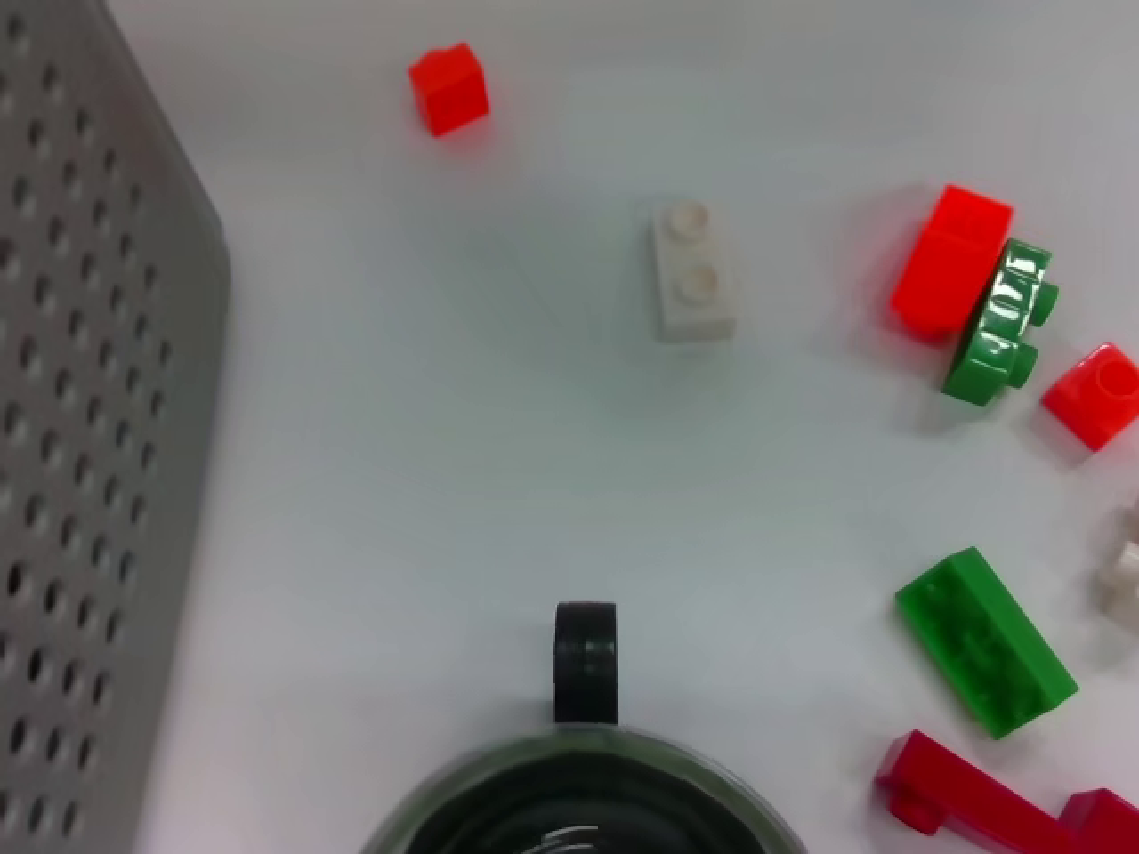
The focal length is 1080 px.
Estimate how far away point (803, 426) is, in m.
0.229
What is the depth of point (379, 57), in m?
0.271
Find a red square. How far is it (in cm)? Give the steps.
Position in the image: (1093, 399)
Edges: (1073, 369), (1127, 423)
Apparent span = √((1127 - 1073)² + (423 - 369)²) = 76 px
True span ≈ 1.5 cm
Distance = focal length · true span / apparent span = 1080 · 1.5 / 76 = 21.3 cm
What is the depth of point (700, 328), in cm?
23.5
